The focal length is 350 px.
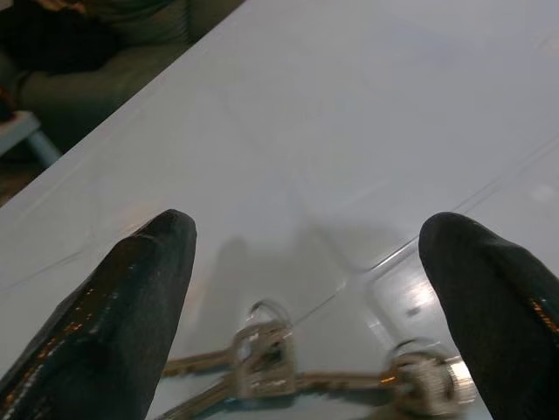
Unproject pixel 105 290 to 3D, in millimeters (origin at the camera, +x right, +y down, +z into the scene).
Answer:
(-31, 15, 63)

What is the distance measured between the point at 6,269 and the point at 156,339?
0.595 ft

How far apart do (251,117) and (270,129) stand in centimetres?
2.8

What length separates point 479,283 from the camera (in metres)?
0.075

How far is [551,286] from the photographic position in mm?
64

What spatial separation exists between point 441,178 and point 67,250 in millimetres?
218

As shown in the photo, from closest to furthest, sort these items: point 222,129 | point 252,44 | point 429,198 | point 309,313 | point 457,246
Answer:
point 457,246, point 309,313, point 429,198, point 222,129, point 252,44

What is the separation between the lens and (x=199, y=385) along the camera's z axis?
132 mm

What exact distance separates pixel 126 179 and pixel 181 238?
0.180 metres

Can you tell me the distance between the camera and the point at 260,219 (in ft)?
0.643

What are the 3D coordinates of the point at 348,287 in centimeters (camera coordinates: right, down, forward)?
(3.0, 3.5, 15.5)

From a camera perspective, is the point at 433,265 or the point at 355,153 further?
the point at 355,153

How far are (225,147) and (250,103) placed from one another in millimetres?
66

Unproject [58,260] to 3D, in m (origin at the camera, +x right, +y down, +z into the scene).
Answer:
(-0.125, 0.030, 0.198)

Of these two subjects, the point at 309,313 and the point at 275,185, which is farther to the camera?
the point at 275,185

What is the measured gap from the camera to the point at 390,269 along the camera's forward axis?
15.8cm

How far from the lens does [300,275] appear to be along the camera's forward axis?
16.4 cm

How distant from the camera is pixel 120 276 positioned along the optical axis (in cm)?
6.6

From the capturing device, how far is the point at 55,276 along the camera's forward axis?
0.622 ft

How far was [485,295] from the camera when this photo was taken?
0.073 meters

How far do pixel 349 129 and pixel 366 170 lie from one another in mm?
48

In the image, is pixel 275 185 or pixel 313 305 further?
pixel 275 185

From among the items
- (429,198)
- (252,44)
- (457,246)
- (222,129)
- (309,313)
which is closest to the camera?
(457,246)
